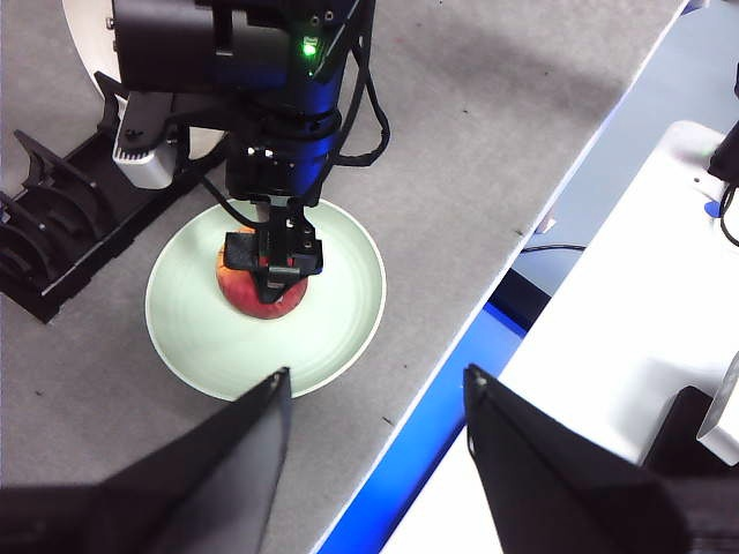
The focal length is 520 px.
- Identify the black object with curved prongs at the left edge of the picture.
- It looks like a black dish rack.
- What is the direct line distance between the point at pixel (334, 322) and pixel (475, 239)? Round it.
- approx. 0.16 meters
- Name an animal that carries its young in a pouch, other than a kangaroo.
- A wombat.
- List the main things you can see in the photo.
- There is a red and yellow fruit on a pale green plate, a black robot arm with a gripper, a black rack, and a grey tabletop.
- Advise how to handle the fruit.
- Grip it gently around its sides so that it doesn't bruise or slip.
